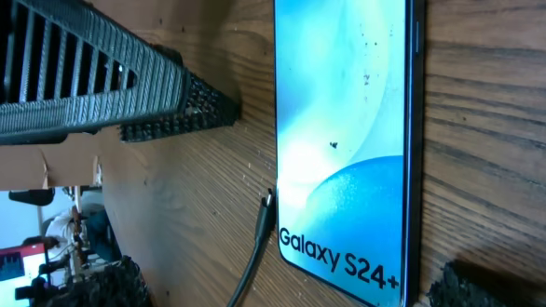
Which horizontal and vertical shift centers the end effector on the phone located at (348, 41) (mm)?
19 to the right, then 67 up

